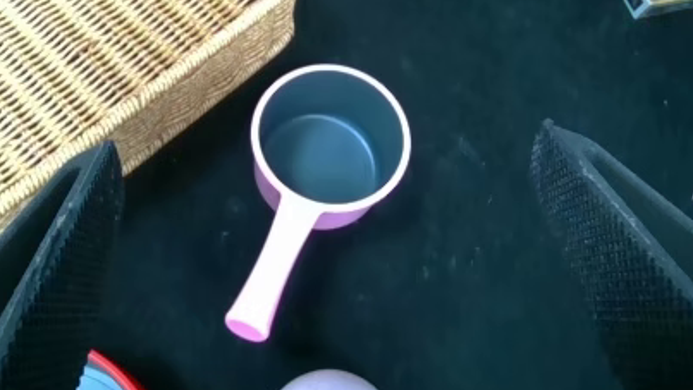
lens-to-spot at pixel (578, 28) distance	43 centimetres.
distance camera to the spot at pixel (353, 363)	31 centimetres.
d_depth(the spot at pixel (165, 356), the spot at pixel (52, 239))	21 centimetres.
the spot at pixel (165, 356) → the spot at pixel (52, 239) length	23 centimetres.
